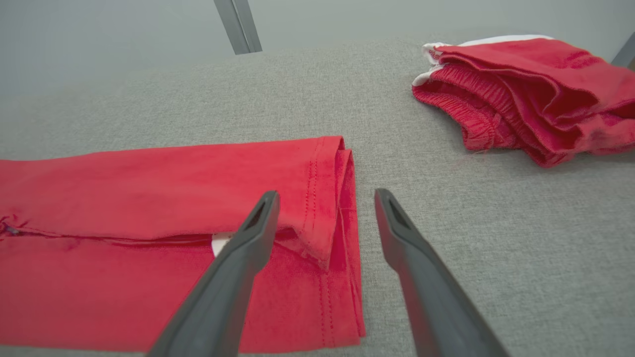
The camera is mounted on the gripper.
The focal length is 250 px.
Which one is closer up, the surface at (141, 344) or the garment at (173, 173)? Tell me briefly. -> The surface at (141, 344), it seems.
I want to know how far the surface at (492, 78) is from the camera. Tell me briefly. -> About 16.6 cm.
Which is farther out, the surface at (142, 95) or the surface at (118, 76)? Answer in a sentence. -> I think the surface at (118, 76).
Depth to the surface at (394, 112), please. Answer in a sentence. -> It's 22.1 cm away.
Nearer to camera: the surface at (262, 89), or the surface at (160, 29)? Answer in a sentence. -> The surface at (262, 89) is nearer.
